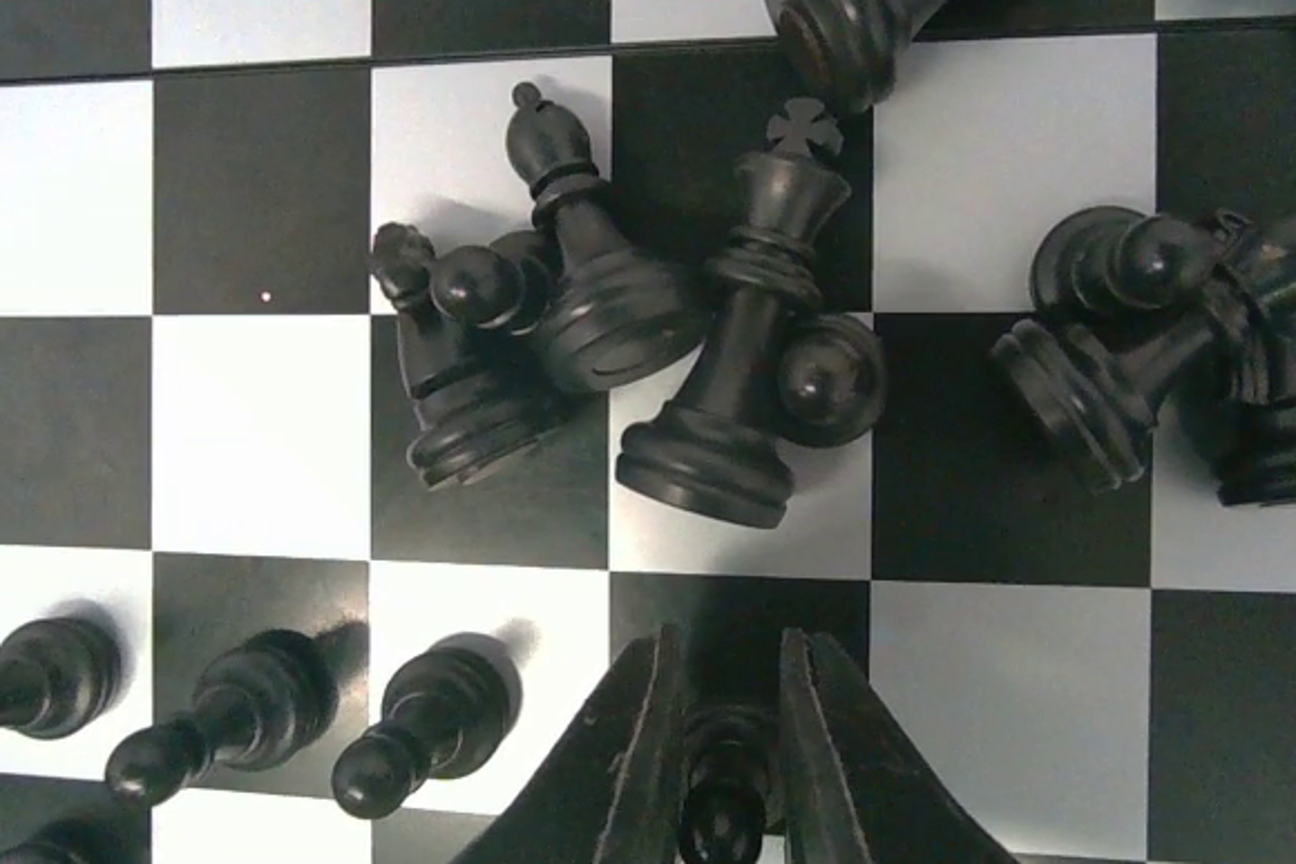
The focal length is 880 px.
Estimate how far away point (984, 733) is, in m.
0.101
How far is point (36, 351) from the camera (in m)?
0.118
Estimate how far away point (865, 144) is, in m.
0.102
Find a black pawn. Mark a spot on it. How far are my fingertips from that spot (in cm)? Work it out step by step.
Where the fingertips would meet: at (731, 684), depth ≈ 9.6 cm
Black pawn: at (443, 724), depth ≈ 9.9 cm
Forward = object depth - fingertip depth = 9.9 - 9.6 = 0.3 cm
Right of the fingertips ≈ -3.3 cm
Down from the fingertips ≈ 0.6 cm
Total distance = √(forward² + right² + down²) = √(0.3² + (-3.3)² + 0.6²) = 3.4 cm
